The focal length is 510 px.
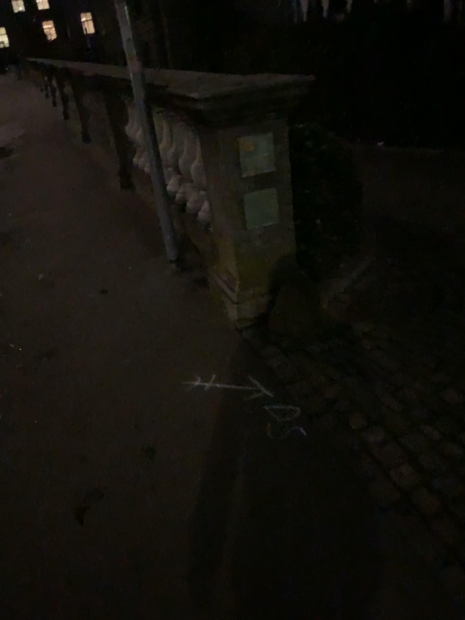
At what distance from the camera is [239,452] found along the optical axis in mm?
1801

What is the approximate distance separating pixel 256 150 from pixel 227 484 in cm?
142

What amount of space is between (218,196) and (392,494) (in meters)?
1.52

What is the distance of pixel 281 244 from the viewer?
8.28ft

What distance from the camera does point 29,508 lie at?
1708mm

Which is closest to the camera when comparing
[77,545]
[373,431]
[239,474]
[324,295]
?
[77,545]

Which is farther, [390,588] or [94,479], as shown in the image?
[94,479]

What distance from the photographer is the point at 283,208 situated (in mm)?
2455

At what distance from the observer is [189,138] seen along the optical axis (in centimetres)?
350

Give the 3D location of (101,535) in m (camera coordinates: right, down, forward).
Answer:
(-0.40, 0.71, 1.57)

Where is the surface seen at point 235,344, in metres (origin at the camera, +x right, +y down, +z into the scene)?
(0.02, 0.19, 2.39)

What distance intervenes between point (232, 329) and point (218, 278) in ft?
1.77

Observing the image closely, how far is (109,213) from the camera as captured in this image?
14.7 ft

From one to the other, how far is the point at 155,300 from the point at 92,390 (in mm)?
788

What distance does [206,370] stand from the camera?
2.24 metres

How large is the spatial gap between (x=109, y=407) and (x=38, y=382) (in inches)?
17.6

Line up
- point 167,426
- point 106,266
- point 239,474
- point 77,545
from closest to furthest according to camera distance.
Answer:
point 77,545 → point 239,474 → point 167,426 → point 106,266

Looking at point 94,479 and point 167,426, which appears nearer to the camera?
point 94,479

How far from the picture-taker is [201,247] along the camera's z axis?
319 centimetres

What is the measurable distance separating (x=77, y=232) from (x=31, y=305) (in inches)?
47.3

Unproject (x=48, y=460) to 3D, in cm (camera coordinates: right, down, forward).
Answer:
(-68, 58, 190)

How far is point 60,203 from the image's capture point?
4988mm

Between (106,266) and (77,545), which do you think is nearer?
(77,545)
